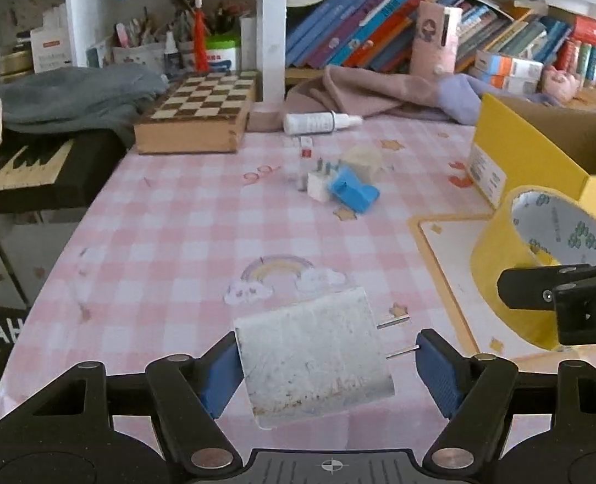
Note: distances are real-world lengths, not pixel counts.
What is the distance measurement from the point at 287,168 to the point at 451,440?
478 mm

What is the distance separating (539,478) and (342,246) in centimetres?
35.4

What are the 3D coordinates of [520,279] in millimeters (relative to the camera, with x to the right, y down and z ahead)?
(100, 17, 165)

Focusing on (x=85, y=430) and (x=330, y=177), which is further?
(x=330, y=177)

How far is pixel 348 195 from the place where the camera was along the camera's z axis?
445 mm

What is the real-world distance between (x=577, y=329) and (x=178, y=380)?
0.118m

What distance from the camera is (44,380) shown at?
265 mm

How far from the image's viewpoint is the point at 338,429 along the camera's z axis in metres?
0.263

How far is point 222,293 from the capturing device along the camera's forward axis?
348mm

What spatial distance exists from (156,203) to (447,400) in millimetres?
423

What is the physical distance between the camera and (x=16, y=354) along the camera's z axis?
0.923ft

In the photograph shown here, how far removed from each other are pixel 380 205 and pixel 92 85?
20.07 inches

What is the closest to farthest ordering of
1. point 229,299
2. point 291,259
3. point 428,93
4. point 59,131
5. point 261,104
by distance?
point 229,299 → point 291,259 → point 59,131 → point 428,93 → point 261,104

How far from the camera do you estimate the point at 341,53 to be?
0.764 m

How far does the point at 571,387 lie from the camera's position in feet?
0.234

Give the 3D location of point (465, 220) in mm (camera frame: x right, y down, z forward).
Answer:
(189, -24, 439)

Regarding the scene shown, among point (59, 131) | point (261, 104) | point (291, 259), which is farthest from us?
point (261, 104)

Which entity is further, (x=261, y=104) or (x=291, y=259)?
(x=261, y=104)

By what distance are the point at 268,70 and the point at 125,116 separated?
0.900ft

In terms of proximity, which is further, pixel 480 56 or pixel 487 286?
pixel 480 56

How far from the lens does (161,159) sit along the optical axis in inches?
21.46

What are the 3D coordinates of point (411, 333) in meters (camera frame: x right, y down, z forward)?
(0.089, 0.073, 0.312)

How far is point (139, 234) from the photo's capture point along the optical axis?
1.347ft
